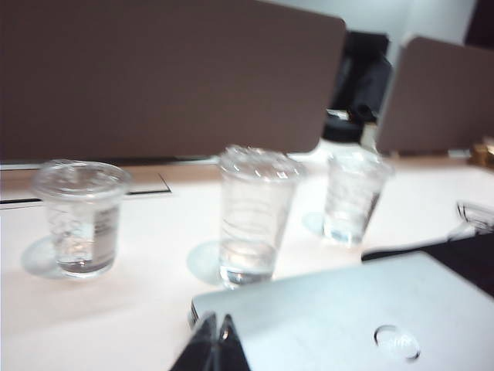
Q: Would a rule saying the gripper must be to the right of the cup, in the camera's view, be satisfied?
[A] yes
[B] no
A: A
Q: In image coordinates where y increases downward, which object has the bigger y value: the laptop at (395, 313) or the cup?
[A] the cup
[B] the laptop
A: B
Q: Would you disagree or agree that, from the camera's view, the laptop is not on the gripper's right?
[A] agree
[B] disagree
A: B
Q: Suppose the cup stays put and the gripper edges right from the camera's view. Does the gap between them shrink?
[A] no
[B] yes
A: A
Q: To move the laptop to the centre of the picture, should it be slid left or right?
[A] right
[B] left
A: B
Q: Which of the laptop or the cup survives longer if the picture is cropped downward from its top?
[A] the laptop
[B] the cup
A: A
